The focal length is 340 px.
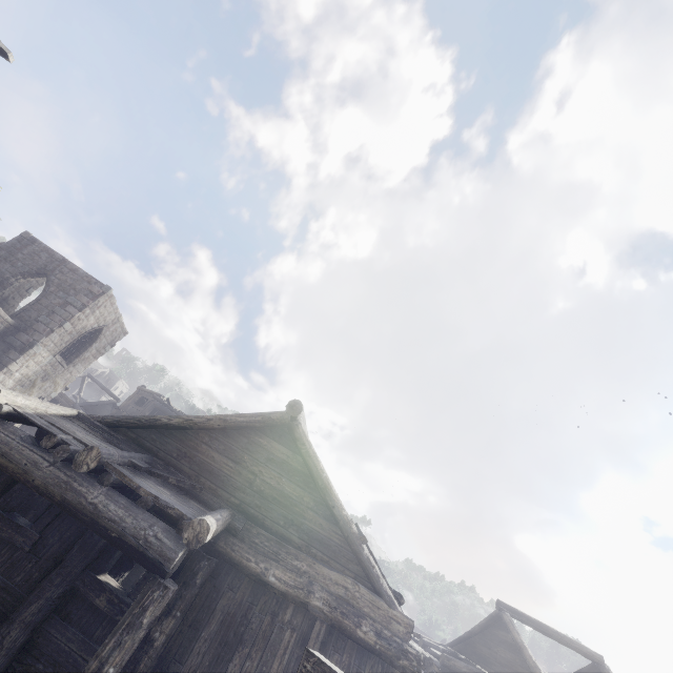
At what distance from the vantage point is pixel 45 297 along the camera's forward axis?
18.8m

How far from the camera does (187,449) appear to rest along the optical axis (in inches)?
320

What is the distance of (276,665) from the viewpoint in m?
6.26

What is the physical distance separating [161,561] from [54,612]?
3125 mm

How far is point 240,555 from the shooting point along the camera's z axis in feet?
23.2

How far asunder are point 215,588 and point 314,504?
8.24 feet

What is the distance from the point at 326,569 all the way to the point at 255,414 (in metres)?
3.77

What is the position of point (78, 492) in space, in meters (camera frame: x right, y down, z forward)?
(-4.12, 2.49, 5.37)

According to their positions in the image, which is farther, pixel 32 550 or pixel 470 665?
pixel 470 665

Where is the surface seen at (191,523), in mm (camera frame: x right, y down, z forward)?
(-2330, 3007, 5422)

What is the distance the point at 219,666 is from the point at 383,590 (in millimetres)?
3377

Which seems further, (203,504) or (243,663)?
(203,504)

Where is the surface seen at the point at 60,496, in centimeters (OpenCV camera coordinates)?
(-437, 254, 533)

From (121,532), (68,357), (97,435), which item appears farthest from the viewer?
(68,357)

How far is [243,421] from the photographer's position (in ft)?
27.6

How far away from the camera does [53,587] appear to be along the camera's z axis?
605cm

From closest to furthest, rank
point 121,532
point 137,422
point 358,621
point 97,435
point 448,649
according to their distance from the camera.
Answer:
point 121,532 → point 358,621 → point 97,435 → point 137,422 → point 448,649

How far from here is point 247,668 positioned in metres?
6.18

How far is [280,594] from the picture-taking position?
269 inches

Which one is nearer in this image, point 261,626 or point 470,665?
point 261,626

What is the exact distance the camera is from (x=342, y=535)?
767cm

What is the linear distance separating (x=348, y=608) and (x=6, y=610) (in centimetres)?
621

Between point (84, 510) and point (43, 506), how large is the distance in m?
4.99
